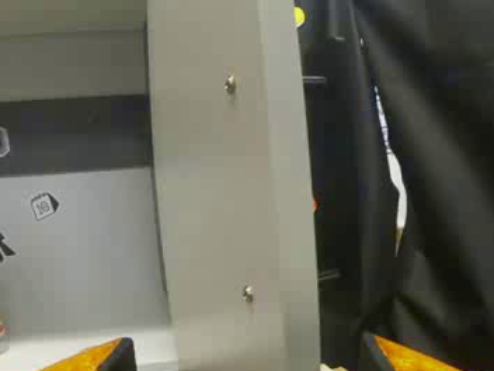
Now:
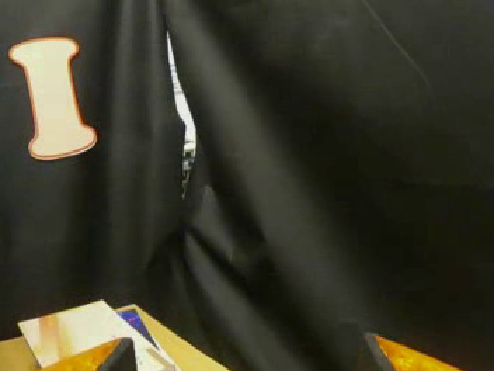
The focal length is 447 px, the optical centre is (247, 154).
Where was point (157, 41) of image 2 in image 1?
[367, 106]
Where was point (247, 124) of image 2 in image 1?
[466, 189]
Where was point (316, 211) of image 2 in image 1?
out of view
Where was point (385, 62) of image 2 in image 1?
out of view
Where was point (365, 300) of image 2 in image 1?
out of view
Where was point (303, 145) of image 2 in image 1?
out of view
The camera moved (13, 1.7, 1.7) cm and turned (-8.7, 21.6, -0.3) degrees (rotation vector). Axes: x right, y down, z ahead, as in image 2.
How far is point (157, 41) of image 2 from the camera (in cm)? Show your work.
In image 1: (367, 106)
Lens distortion: too large to triangulate
Estimated depth ≈ 118.1 cm
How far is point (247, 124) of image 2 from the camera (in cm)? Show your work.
In image 1: (466, 189)
Lens distortion: too large to triangulate
Estimated depth ≈ 103.0 cm
